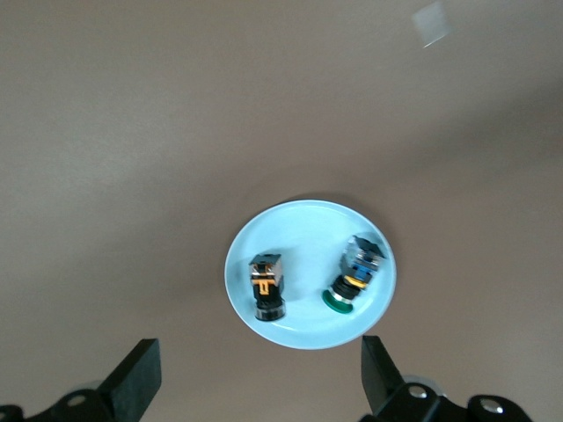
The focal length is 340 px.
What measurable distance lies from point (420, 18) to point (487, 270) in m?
0.272

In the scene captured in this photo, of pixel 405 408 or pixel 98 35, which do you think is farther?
pixel 98 35

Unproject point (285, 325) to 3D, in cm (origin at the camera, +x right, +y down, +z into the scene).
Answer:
(0.1, 13.4, 41.2)

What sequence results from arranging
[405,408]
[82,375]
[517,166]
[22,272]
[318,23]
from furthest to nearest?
[82,375] → [22,272] → [517,166] → [318,23] → [405,408]

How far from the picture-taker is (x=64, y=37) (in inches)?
12.67

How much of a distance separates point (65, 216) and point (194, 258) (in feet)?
0.502

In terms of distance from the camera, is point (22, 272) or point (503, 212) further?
point (22, 272)

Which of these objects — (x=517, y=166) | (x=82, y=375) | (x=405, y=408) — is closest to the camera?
(x=405, y=408)

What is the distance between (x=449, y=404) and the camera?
106 millimetres

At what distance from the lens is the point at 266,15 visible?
0.307 meters

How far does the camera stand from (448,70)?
1.034ft

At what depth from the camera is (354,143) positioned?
34.2 centimetres

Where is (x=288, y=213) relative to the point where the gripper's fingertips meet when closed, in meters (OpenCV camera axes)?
(0.014, -0.064, 0.201)

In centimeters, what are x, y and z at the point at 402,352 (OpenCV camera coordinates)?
(14.7, 17.3, 42.3)

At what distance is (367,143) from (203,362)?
13.39 inches

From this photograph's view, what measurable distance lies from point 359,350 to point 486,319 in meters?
0.154

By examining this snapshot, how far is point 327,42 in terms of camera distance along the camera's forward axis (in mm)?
312

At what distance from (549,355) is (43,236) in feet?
2.040

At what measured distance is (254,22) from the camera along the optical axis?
0.310m

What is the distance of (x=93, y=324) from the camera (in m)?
0.431

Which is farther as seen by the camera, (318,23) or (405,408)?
(318,23)

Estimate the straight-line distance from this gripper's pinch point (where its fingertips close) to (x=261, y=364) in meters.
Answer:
0.306

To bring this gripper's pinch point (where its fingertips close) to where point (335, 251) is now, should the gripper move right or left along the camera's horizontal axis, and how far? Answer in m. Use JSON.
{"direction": "right", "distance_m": 0.067}

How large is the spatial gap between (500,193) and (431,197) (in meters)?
0.070

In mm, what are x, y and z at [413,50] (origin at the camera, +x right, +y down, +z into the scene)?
(119, -151, 311)

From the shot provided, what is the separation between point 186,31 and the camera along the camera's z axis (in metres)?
0.315

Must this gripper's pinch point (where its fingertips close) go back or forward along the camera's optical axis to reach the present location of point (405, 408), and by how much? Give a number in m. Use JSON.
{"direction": "back", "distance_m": 0.068}
